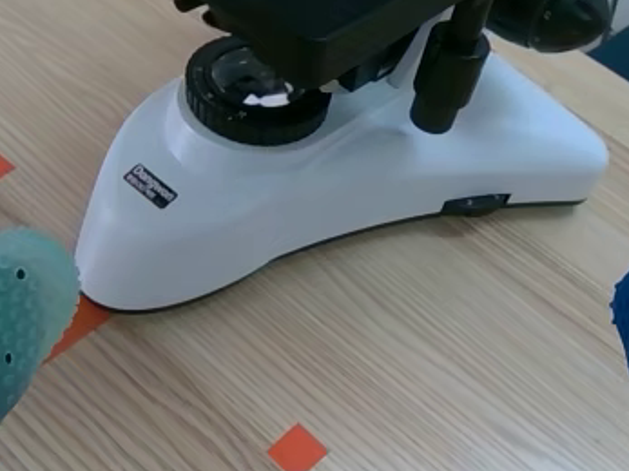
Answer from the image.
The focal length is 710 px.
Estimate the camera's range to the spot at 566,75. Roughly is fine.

0.51 meters

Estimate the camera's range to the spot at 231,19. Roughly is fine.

0.21 meters

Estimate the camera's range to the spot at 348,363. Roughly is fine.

0.33 meters

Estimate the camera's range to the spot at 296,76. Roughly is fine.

0.20 meters

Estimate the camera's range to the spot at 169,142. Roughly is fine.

0.32 meters

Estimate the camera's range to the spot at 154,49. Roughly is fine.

0.45 meters

